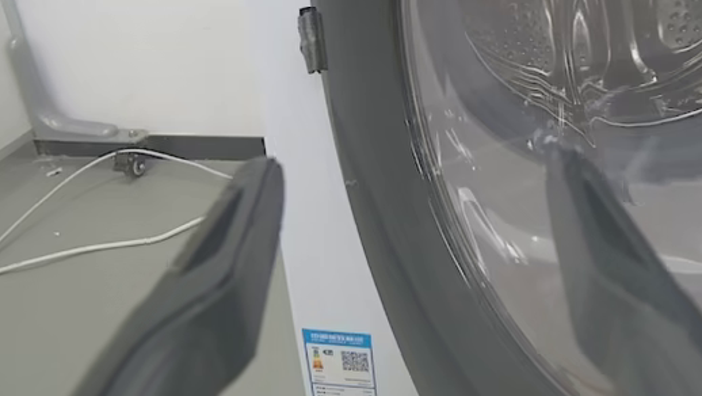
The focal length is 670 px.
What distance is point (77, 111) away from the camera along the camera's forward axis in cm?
133.2

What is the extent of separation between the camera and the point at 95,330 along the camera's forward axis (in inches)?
37.23

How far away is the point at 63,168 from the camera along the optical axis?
4.453ft

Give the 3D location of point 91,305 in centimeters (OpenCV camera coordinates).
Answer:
(-35.6, 14.6, 99.3)

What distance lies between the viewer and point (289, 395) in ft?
2.616

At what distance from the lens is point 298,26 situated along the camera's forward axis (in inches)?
18.92

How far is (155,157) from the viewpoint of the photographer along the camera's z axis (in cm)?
134.6

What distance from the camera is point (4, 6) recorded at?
123.1cm

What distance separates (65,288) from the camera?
1033 millimetres

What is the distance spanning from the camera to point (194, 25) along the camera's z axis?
1.177 metres
